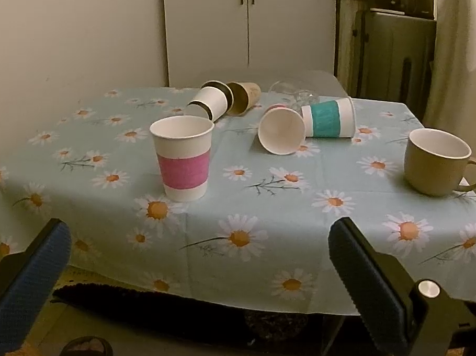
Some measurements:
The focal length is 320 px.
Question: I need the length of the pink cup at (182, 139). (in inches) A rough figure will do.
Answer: About 4 in.

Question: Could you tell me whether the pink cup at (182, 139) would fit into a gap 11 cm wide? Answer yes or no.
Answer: Yes.

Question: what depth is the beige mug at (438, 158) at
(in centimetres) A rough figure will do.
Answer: About 32 cm.

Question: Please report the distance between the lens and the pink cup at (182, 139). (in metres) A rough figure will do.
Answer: About 0.35 m.

